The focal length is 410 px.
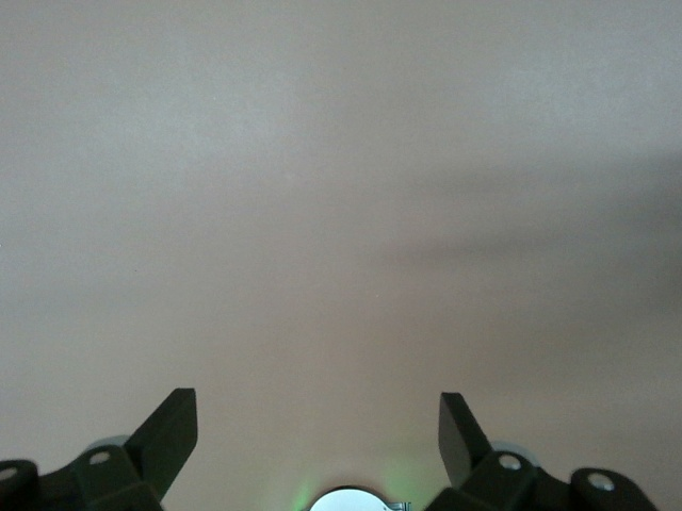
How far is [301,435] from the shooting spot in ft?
2.195

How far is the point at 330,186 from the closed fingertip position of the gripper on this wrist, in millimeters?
432

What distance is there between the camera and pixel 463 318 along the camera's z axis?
2.010ft

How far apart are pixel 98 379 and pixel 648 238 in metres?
0.849

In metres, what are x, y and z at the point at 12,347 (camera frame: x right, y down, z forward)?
(-0.514, 0.136, 0.634)

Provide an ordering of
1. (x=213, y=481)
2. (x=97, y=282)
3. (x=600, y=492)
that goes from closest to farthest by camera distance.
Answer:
(x=600, y=492) < (x=97, y=282) < (x=213, y=481)

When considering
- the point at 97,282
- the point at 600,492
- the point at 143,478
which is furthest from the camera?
the point at 97,282

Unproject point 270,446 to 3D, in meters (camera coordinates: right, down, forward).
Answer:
(-0.122, 0.307, 0.675)

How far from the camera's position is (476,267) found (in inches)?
23.31

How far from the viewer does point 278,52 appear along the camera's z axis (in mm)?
521

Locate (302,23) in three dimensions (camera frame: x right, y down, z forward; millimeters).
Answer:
(-53, -295, 512)

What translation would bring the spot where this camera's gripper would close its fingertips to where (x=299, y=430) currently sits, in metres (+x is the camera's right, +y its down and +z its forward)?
(-0.062, 0.214, 0.502)

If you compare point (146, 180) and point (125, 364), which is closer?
point (146, 180)

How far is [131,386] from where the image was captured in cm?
65.0

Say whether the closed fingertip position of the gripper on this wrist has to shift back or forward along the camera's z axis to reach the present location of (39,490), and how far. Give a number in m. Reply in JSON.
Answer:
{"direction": "back", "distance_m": 0.066}

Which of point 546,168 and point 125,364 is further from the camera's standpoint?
point 125,364

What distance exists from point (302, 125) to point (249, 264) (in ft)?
0.681

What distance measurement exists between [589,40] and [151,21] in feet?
1.804

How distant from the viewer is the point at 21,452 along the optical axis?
2.245 ft

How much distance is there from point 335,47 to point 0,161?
0.479 metres

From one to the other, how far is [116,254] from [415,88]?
1.560 feet

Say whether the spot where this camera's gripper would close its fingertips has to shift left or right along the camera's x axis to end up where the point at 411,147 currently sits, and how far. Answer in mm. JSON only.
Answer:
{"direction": "right", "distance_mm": 100}

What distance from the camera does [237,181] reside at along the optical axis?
0.564 m

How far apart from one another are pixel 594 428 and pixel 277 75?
0.717m

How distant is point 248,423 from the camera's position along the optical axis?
26.15 inches

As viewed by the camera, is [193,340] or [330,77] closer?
[330,77]

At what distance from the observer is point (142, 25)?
514 millimetres
